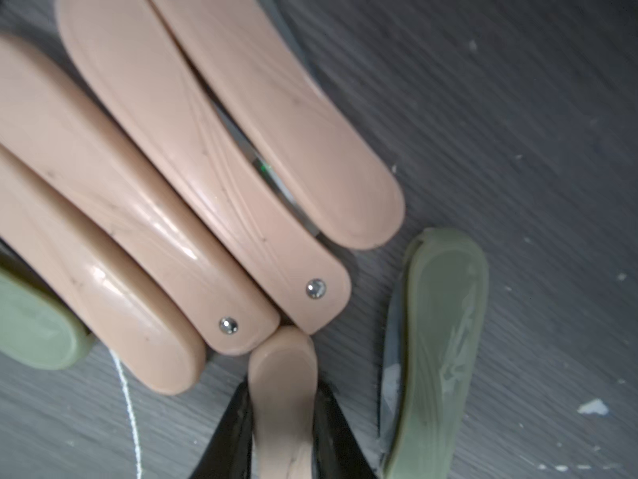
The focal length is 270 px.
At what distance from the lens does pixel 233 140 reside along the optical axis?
64mm

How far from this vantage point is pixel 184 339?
0.075m

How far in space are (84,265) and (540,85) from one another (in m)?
0.129

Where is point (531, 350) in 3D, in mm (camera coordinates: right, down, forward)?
(71, 35, 100)

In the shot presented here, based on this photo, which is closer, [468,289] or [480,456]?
[468,289]

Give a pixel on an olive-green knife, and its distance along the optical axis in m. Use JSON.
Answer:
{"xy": [438, 353], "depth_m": 0.087}

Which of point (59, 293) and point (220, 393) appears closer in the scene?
point (59, 293)

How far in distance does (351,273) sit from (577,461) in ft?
0.392

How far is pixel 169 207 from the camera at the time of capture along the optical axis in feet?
0.212

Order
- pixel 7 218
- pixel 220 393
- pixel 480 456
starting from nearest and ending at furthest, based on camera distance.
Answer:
1. pixel 7 218
2. pixel 220 393
3. pixel 480 456

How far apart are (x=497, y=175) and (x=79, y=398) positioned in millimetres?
152

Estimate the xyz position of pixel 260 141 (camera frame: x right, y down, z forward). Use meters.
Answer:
(-0.014, -0.022, 0.063)

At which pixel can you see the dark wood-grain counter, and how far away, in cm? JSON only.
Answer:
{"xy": [562, 166], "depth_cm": 8.4}

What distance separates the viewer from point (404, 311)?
0.273ft

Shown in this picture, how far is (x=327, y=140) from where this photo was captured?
0.065 meters

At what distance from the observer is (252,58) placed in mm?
59

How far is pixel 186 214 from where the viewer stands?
0.219ft

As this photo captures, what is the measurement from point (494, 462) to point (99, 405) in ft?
0.493

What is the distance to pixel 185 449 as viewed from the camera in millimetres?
95
